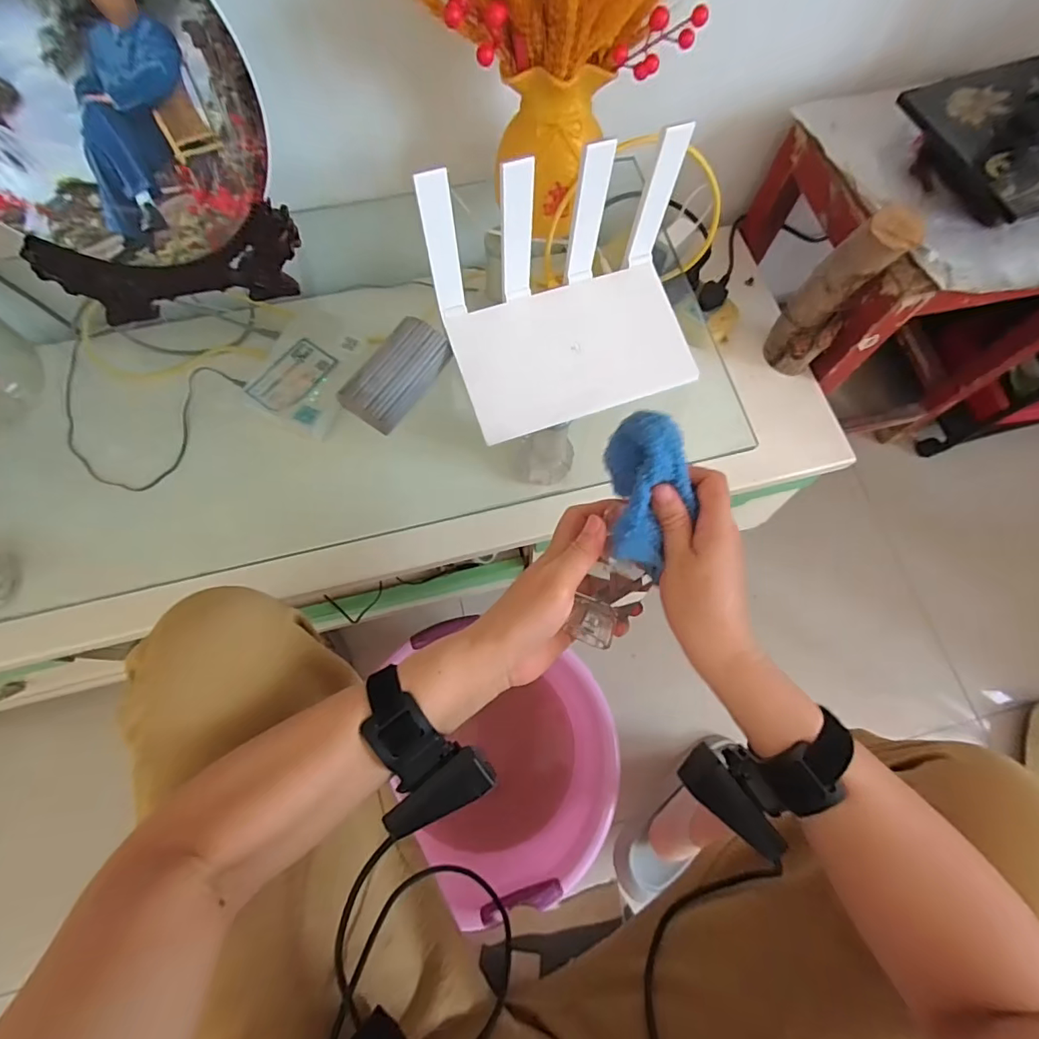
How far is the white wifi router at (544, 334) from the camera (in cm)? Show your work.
Edge pixels: (414, 182), (693, 130)
Real span ≈ 24.8 cm
Apparent span = sqrt((693 - 414)^2 + (182 - 130)^2) = 284 px
Focal length ≈ 510 px
Distance from the camera = focal length * real span / apparent span = 510 * 24.8 / 284 = 44.5 cm
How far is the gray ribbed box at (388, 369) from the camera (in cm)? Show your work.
Edge pixels: (438, 329), (359, 418)
Real span ≈ 11.3 cm
Apparent span = sqrt((438 - 359)^2 + (418 - 329)^2) = 119 px
Distance from the camera = focal length * real span / apparent span = 510 * 11.3 / 119 = 48.4 cm
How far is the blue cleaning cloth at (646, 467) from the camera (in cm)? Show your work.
Edge pixels: (645, 410), (656, 582)
Real span ≈ 12.1 cm
Apparent span = sqrt((656 - 645)^2 + (582 - 410)^2) = 172 px
Distance from the camera = focal length * real span / apparent span = 510 * 12.1 / 172 = 35.9 cm
